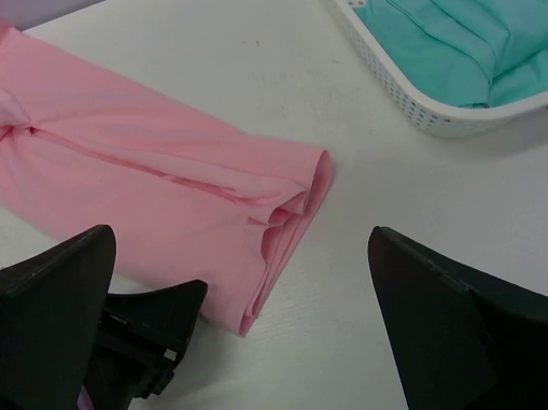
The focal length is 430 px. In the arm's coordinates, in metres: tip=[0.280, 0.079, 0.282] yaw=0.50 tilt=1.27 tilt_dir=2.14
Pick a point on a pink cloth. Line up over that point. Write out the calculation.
Pink cloth: at (67, 141)
Going straight down, the gripper lands at: (301, 305)
Error right in the picture ≈ -0.285 m
Error up in the picture ≈ 0.205 m
Picture right, in the arm's axes = (cos(yaw), sin(yaw)) = (cos(0.50), sin(0.50)) = (0.878, 0.479)
Picture up, in the arm's axes = (-sin(yaw), cos(yaw)) = (-0.479, 0.878)
Move = error right * picture right + error up * picture up = -0.285 * (0.878, 0.479) + 0.205 * (-0.479, 0.878) = (-0.348, 0.043) m
New position = tip + move = (0.280, 0.079) + (-0.348, 0.043) = (-0.068, 0.122) m
Distance to move = sqrt((-0.348)^2 + 0.043^2) = 0.351 m
Lined up before moving (within 0.02 m)? 0.351 >= 0.02, so no
